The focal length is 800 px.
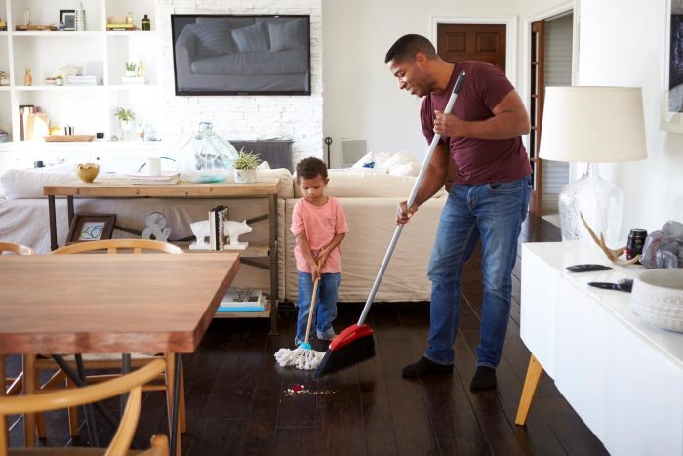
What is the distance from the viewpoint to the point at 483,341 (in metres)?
3.28

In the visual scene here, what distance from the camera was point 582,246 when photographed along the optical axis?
2.83m

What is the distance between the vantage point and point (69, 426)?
2871 mm

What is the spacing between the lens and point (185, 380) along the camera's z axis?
3.44 m

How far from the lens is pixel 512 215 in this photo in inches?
121

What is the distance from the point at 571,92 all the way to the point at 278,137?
5.74m

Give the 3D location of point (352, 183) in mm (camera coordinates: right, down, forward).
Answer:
(62, -250, 4449)

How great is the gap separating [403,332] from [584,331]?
192cm

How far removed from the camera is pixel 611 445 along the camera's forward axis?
2.03m

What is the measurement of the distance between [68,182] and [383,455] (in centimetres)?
238

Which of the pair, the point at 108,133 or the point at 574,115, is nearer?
the point at 574,115

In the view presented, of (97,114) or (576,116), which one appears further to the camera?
(97,114)

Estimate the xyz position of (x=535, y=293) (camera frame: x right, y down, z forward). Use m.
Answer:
(0.66, 0.22, 2.72)

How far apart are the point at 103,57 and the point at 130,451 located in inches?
282

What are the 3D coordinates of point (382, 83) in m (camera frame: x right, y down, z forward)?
(0.46, -1.58, 8.77)

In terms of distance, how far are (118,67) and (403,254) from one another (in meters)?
5.19

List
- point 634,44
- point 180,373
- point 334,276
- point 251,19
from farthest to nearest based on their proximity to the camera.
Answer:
point 251,19
point 334,276
point 634,44
point 180,373

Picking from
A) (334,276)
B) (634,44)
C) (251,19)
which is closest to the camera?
(634,44)

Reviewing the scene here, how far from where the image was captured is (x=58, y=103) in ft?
28.1

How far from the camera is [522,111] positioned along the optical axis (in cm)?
292

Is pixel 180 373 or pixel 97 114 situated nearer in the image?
pixel 180 373

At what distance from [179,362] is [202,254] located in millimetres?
435

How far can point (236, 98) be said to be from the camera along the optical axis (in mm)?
8188
